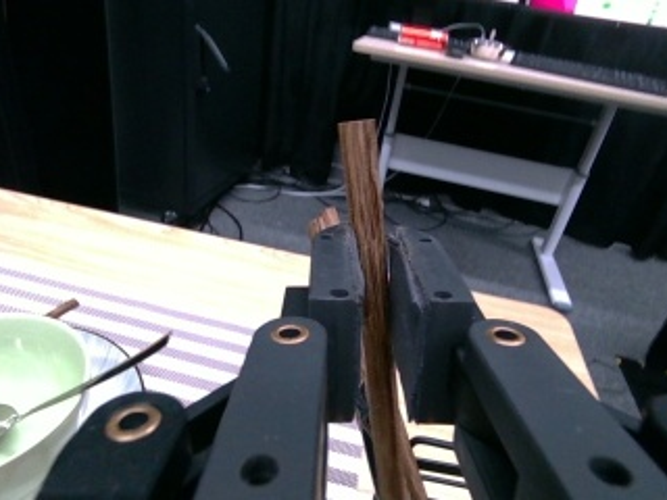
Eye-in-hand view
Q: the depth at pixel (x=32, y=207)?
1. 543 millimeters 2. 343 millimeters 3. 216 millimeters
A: 1
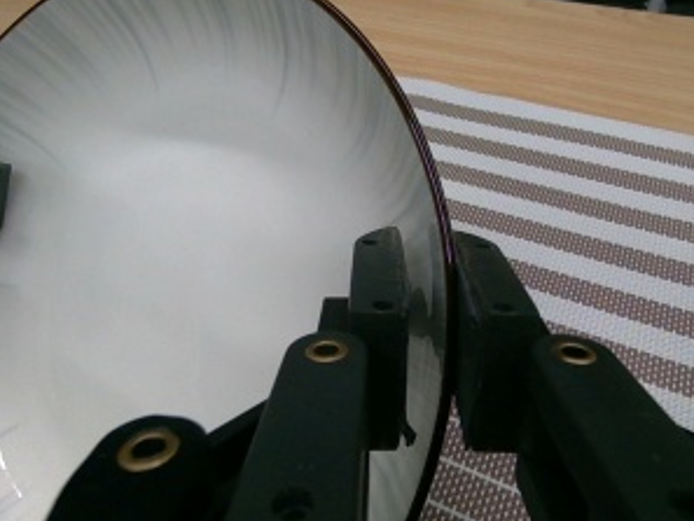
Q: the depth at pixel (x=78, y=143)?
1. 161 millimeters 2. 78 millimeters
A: 1
